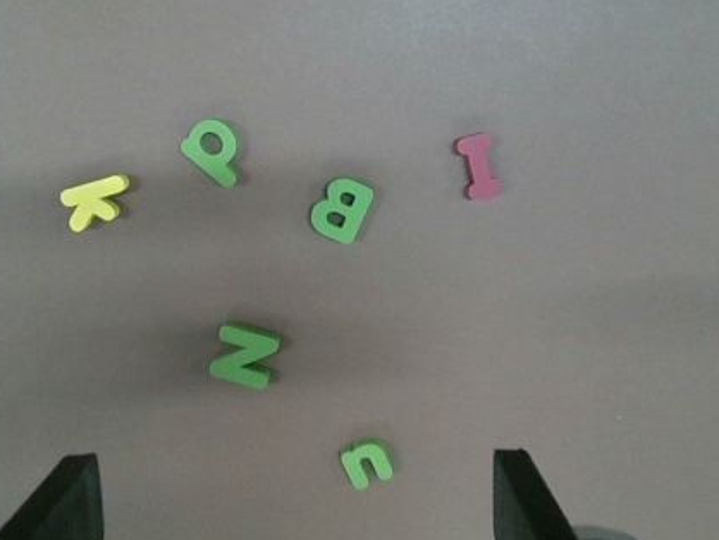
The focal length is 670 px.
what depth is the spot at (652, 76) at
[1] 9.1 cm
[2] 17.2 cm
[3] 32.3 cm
[3]
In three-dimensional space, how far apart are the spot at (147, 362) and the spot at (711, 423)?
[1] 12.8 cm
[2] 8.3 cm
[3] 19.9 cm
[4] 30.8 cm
[4]
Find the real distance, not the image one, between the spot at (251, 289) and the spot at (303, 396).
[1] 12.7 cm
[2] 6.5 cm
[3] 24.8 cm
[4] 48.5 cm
[2]
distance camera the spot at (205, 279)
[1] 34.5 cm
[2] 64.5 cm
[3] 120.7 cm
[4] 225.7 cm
[1]
